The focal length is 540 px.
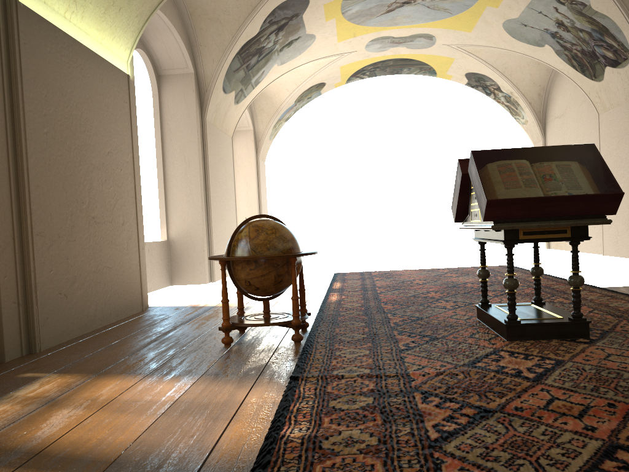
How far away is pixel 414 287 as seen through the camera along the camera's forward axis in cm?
1044

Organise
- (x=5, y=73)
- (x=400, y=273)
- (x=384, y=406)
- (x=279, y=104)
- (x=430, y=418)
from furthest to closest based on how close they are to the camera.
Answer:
(x=279, y=104) → (x=400, y=273) → (x=5, y=73) → (x=384, y=406) → (x=430, y=418)

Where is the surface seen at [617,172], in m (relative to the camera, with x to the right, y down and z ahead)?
(8.46, -2.08, 15.23)

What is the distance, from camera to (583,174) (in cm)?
526

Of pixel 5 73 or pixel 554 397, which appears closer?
pixel 554 397

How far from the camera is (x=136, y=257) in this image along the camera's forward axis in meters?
9.10

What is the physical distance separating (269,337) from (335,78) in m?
17.1

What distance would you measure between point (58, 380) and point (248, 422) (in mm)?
2305

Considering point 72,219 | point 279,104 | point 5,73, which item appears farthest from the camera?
point 279,104

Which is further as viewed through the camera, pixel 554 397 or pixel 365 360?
pixel 365 360

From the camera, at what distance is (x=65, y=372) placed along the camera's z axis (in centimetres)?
520

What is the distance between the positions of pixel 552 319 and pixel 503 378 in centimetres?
166

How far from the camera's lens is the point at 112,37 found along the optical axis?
8452mm

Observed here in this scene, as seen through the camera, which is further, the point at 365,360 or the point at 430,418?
the point at 365,360

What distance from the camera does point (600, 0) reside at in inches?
499

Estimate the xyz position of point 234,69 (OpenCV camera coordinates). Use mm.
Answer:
(-2105, -4650, 14304)

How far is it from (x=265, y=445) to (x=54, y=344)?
4.48m

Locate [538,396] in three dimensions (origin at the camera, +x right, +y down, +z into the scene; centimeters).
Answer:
(153, 102, 372)

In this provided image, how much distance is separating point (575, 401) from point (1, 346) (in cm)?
548

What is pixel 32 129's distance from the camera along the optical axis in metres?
6.30

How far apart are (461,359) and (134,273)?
601 centimetres

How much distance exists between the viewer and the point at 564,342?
17.2 ft

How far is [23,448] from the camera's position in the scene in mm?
3304
